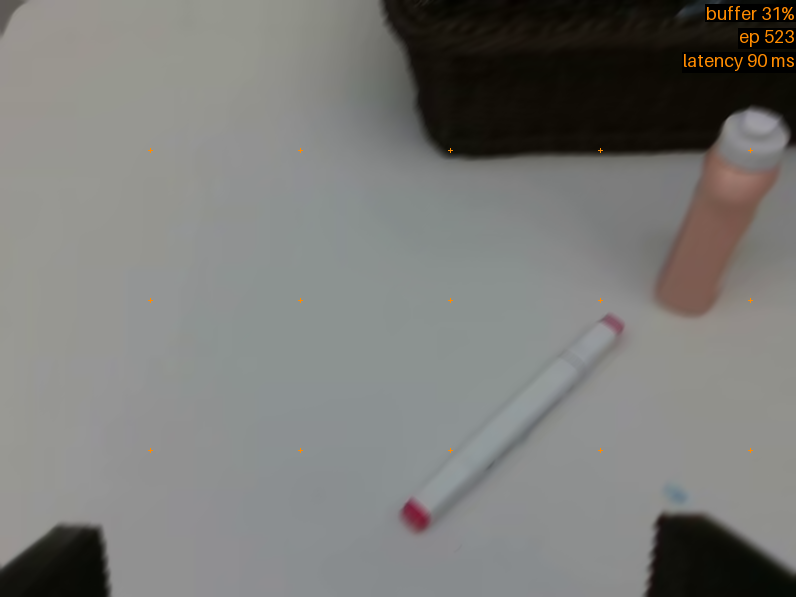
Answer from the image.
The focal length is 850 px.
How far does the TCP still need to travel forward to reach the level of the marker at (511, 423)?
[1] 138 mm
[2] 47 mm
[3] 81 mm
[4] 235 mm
4
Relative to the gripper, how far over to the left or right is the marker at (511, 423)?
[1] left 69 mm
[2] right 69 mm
2
